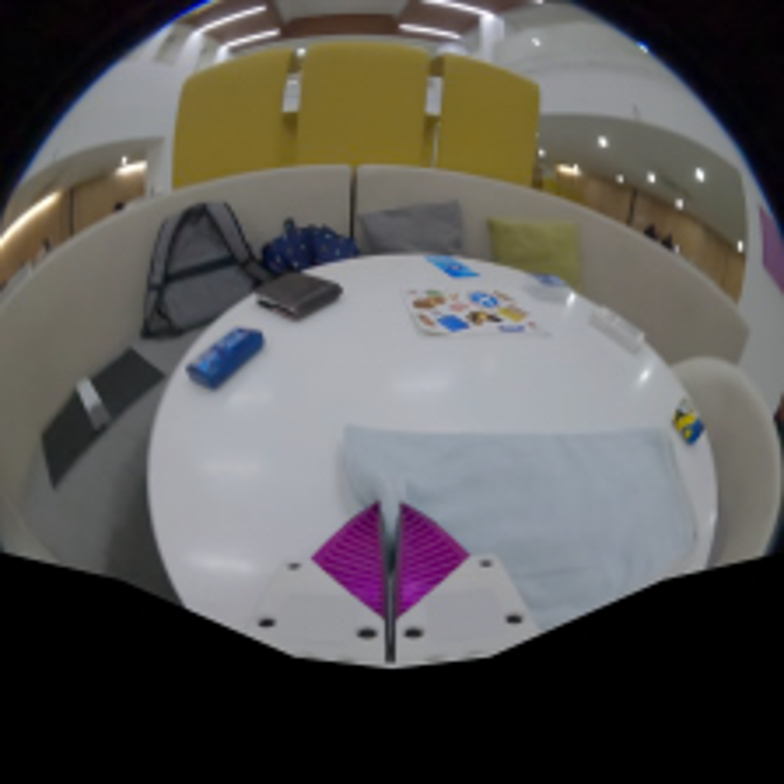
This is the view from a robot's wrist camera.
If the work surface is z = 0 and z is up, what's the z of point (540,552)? About 1.6 cm
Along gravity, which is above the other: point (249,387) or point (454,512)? Point (454,512)
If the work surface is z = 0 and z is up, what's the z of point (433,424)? About 0.0 cm
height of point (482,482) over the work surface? About 1.9 cm
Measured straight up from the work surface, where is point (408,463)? About 1.9 cm
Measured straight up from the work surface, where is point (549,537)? About 1.5 cm
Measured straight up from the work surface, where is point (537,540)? About 1.6 cm
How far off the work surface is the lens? About 20.8 cm
